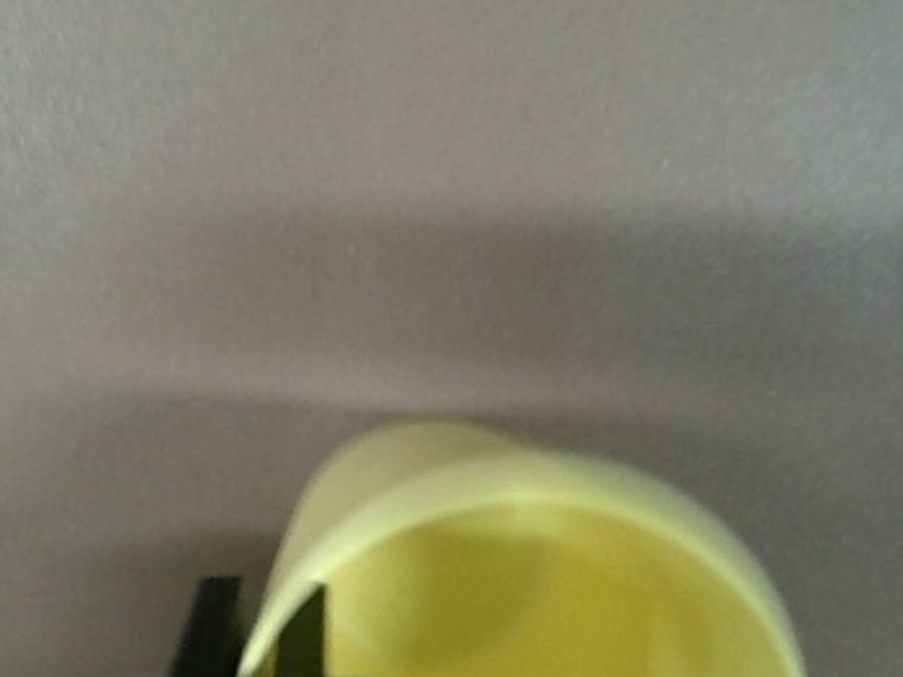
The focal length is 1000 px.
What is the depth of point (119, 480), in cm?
20.5
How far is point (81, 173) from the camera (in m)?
0.20
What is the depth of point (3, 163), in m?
0.20
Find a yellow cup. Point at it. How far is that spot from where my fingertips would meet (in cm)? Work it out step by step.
Where the fingertips would meet: pixel (259, 676), depth ≈ 16.4 cm
Yellow cup: pixel (556, 590), depth ≈ 20.2 cm
Ahead = object depth − fingertip depth = 20.2 − 16.4 = 3.8 cm
Right of the fingertips ≈ 5.8 cm
Down from the fingertips ≈ -0.3 cm
Straight-line distance = √(ahead² + right² + down²) = √(3.8² + 5.8² + (-0.3)²) = 6.9 cm
